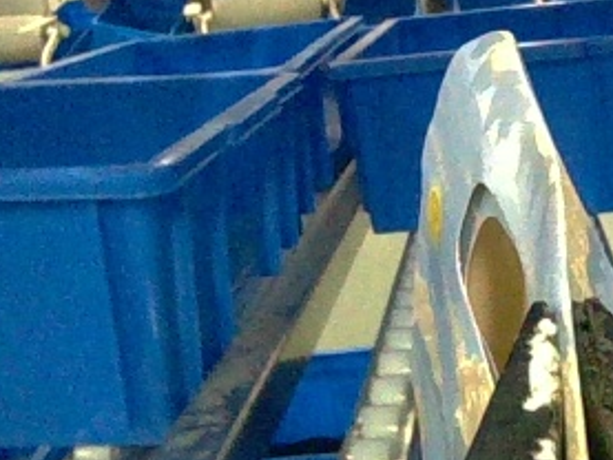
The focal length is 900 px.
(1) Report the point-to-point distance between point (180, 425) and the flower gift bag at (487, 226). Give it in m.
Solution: 0.449 m
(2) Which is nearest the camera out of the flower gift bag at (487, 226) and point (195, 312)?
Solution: the flower gift bag at (487, 226)
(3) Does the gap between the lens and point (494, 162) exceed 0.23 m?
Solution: no
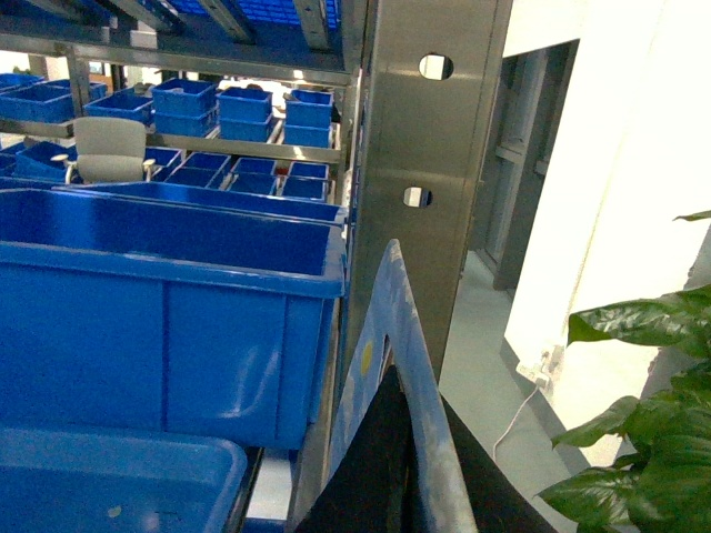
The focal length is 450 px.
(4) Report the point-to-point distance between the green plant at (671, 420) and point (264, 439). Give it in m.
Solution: 0.808 m
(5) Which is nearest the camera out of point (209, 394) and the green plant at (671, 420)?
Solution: point (209, 394)
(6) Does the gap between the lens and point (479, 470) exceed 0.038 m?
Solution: yes
